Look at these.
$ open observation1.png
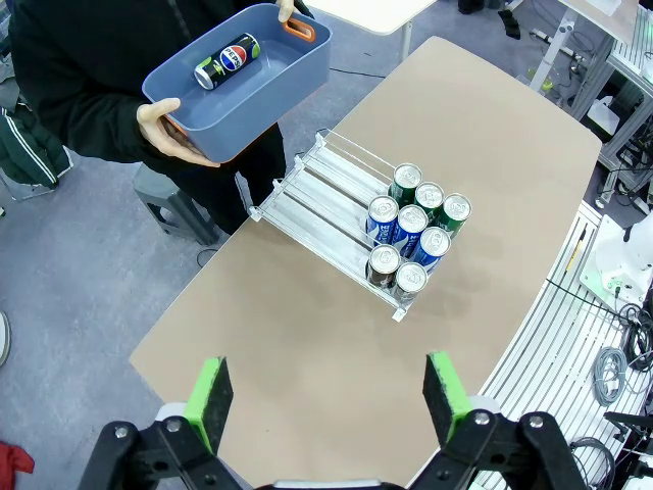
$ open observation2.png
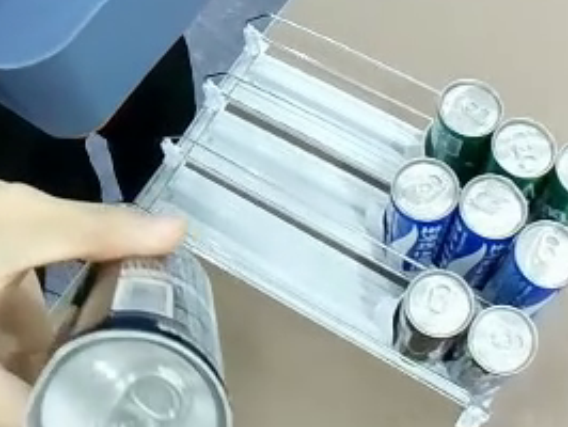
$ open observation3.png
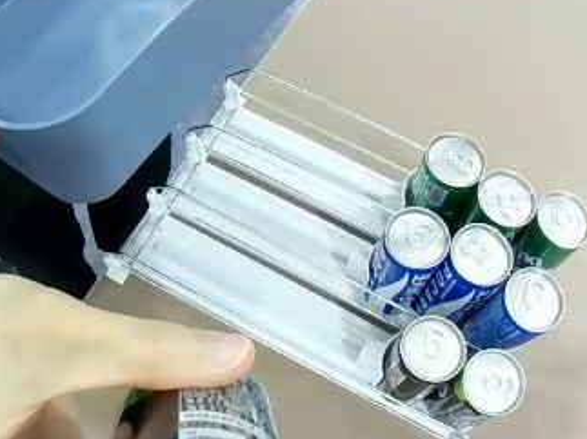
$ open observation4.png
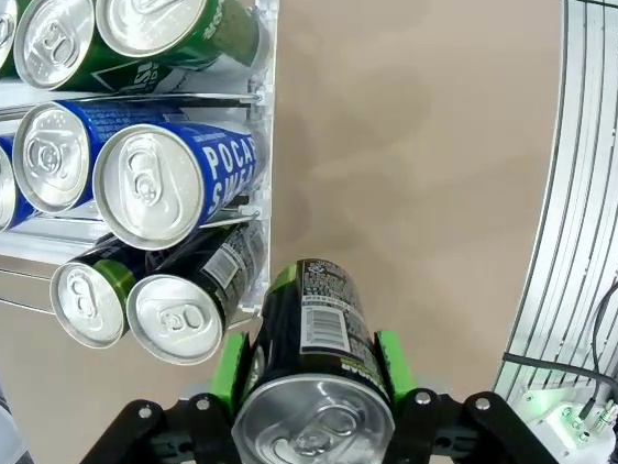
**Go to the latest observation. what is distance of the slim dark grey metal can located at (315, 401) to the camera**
10.3 cm.

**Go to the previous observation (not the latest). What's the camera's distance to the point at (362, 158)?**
69.0 cm.

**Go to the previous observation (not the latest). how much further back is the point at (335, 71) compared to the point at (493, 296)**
21.6 cm.

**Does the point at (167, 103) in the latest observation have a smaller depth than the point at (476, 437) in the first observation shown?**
No.

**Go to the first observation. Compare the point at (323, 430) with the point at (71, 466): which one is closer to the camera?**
The point at (323, 430).

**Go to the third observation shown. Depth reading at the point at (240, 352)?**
17.6 cm.

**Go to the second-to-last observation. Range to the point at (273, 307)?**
61.5 cm.

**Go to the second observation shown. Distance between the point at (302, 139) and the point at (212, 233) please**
12.9 cm.

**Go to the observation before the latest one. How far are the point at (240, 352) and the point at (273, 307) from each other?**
44.1 cm.

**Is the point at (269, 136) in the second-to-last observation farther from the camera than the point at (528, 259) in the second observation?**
Yes.

